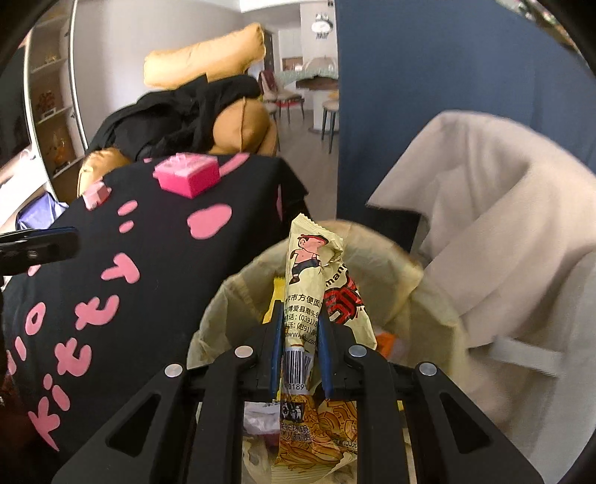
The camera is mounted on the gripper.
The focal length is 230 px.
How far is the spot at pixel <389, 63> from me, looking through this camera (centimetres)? 24.3 centimetres
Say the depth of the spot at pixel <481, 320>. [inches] 6.0 inches
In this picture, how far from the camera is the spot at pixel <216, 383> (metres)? 0.060 metres
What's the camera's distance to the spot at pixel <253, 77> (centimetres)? 54.5 centimetres
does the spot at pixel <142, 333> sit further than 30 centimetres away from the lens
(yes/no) No
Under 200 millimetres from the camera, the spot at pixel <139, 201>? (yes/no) No
